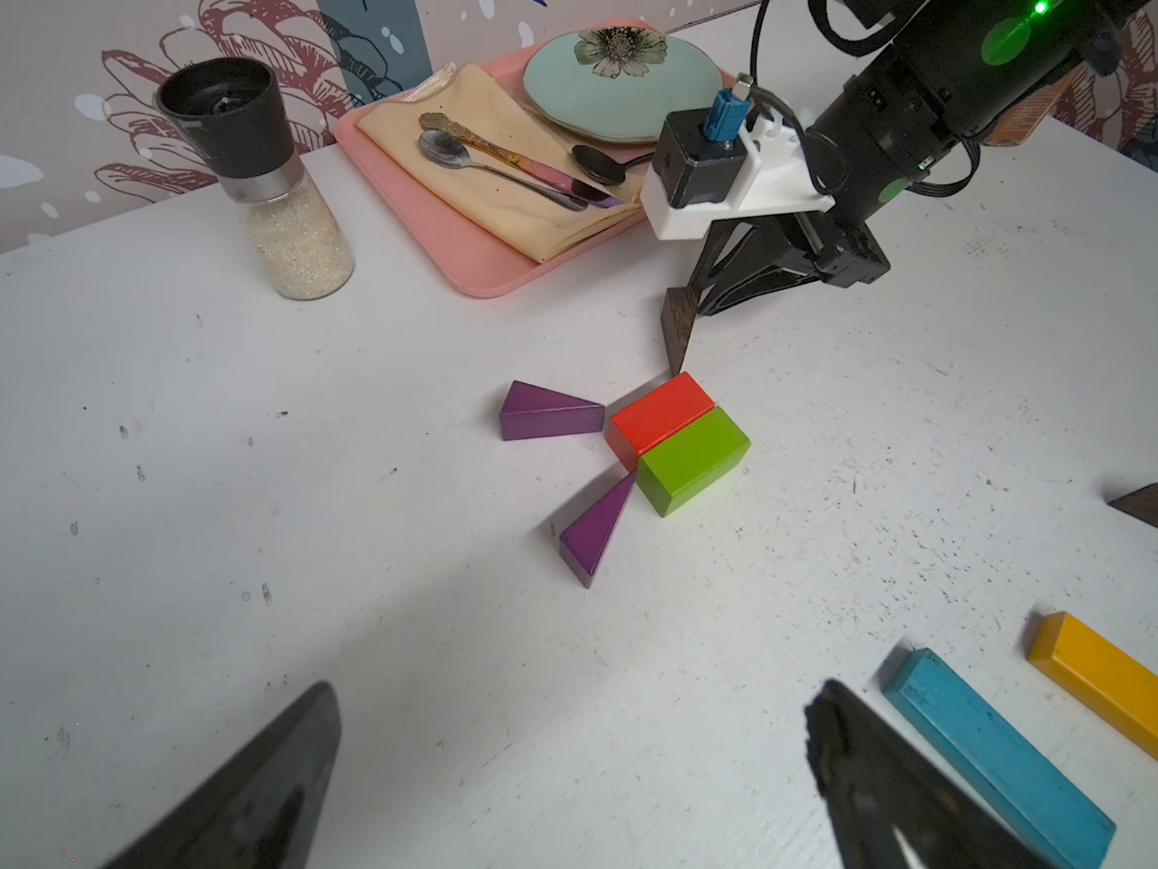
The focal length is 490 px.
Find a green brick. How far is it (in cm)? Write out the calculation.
Location: (708, 447)
Edges: (644, 492), (736, 426)
Size in the image = sqrt((736 - 644)^2 + (492 - 426)^2) = 113 px
True size ≈ 6.6 cm
Depth = focal length * true size / size in the image = 490 * 6.6 / 113 = 28.6 cm
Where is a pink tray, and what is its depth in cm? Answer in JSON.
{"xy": [485, 269], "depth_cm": 38.2}
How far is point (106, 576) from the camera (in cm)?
26.8
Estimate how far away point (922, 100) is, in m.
0.23
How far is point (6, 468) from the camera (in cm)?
29.8
